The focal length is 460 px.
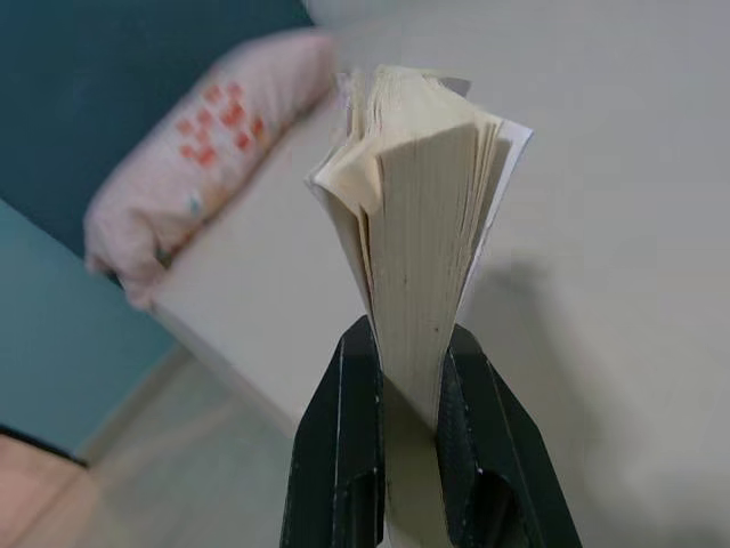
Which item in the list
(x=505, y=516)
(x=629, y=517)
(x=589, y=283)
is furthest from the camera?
(x=589, y=283)

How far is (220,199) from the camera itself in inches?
32.45

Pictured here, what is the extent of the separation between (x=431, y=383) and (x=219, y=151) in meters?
0.803

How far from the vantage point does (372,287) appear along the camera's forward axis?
0.251 ft

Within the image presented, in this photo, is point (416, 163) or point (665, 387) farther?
point (665, 387)

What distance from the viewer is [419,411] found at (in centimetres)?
8.4

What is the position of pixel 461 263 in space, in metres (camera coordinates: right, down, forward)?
(0.016, -0.001, 0.077)

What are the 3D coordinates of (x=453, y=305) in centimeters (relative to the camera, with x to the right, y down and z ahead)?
(1.5, 0.7, 7.8)

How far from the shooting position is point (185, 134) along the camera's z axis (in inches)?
32.07

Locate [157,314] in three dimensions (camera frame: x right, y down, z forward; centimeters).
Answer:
(-35.7, 8.4, 79.3)

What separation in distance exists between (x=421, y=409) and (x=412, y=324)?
1.7cm

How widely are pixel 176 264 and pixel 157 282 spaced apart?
4.4cm

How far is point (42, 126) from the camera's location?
3.058ft

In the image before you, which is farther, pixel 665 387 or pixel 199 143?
pixel 199 143

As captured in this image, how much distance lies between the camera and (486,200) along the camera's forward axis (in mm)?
76

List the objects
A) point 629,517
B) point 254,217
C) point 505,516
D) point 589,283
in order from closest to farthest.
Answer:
point 505,516 < point 629,517 < point 589,283 < point 254,217

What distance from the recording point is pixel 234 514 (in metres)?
0.910

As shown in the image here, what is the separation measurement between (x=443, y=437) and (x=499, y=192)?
0.043 m

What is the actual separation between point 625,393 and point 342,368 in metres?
0.272

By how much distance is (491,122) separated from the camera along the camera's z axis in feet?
0.245

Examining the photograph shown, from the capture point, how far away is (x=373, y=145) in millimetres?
74

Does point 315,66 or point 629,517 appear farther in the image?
point 315,66

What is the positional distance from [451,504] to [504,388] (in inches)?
0.81
